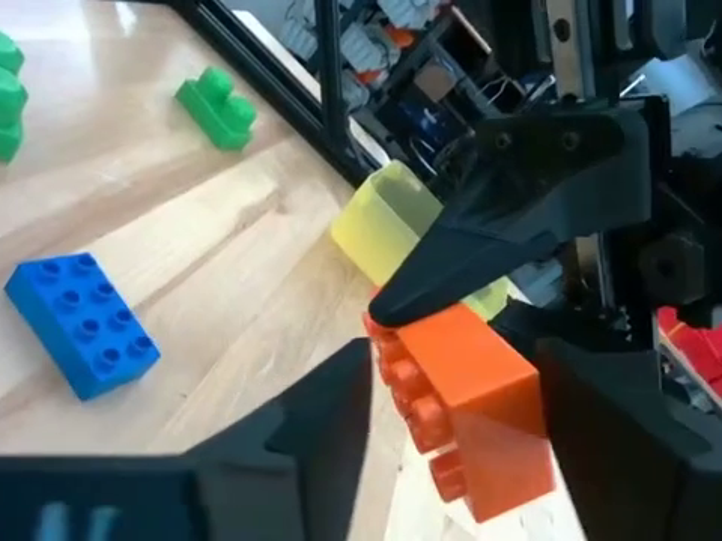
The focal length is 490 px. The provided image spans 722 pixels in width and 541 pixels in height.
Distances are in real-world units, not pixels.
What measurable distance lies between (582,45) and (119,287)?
9.60 inches

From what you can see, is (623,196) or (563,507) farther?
(563,507)

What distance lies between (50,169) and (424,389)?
275 mm

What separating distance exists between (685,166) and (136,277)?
0.266m

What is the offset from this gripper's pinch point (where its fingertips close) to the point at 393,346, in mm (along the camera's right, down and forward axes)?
(-12, -1, 11)

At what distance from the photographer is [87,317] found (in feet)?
0.725

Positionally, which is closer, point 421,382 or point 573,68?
point 421,382

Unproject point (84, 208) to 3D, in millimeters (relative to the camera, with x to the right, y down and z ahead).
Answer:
(-154, -35, 287)

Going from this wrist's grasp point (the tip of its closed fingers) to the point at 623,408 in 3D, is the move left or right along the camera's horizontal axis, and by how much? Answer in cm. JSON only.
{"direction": "right", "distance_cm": 1.8}

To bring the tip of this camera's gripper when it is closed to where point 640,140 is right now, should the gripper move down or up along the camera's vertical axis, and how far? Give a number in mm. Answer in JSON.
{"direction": "up", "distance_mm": 53}

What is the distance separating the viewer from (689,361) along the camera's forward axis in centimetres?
227.1

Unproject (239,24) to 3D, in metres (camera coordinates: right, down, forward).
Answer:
(-0.141, -0.289, 0.586)

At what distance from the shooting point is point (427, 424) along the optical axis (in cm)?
9.6

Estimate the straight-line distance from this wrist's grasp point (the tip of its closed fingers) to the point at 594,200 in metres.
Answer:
0.065

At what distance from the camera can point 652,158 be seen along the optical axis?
14.1 centimetres

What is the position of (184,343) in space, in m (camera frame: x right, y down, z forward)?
(-0.095, 0.040, 0.273)

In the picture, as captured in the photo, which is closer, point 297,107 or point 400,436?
point 400,436

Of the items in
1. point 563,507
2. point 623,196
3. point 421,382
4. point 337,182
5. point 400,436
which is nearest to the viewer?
point 421,382

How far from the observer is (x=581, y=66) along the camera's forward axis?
0.136 metres

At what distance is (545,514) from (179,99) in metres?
0.474

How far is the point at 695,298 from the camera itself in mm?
146

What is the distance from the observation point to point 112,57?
40.4cm

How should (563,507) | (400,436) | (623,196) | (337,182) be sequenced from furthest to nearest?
(337,182), (563,507), (400,436), (623,196)

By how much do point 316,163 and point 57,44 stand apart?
0.247 m

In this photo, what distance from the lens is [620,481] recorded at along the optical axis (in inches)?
2.68

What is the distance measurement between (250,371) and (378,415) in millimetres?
102

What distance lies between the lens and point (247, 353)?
298 mm
